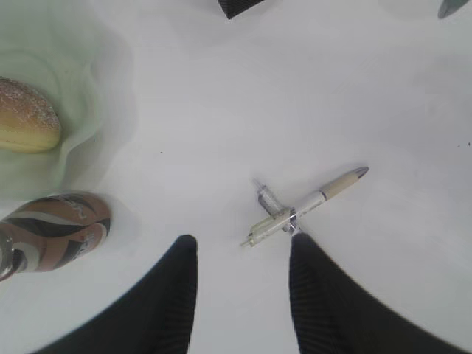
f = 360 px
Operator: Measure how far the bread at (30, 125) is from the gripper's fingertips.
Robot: About 26.8 cm.
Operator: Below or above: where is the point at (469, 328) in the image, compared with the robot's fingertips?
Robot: Below.
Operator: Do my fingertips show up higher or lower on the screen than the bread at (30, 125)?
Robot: Lower.
